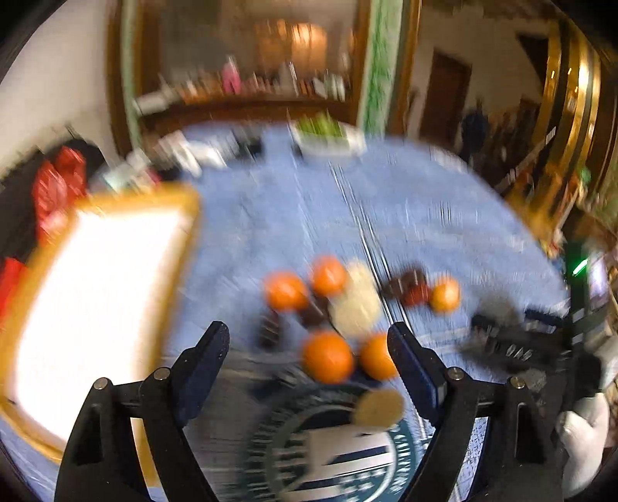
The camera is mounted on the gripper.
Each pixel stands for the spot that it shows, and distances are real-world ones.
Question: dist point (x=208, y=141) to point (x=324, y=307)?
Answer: 51.7cm

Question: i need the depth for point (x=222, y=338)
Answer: 10.0cm

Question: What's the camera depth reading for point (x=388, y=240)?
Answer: 27.6cm

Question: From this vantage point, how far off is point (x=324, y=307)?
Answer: 18.1cm

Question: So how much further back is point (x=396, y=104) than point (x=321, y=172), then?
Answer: 61.2cm

